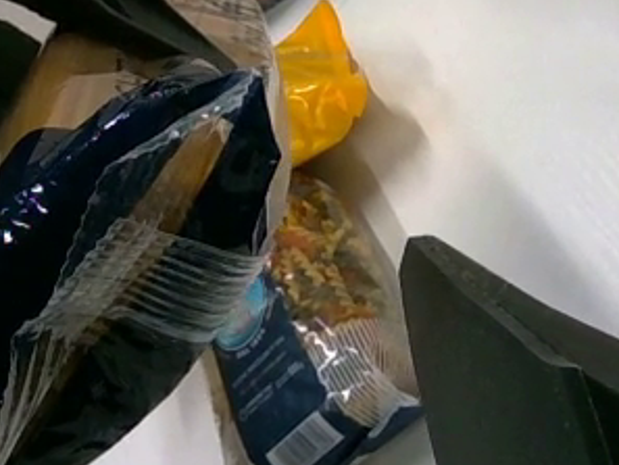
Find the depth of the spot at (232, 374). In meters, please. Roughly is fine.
0.47

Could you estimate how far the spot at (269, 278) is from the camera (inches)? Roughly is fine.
19

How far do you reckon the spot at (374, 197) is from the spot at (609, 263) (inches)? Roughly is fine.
6

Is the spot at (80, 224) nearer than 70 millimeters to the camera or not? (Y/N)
N

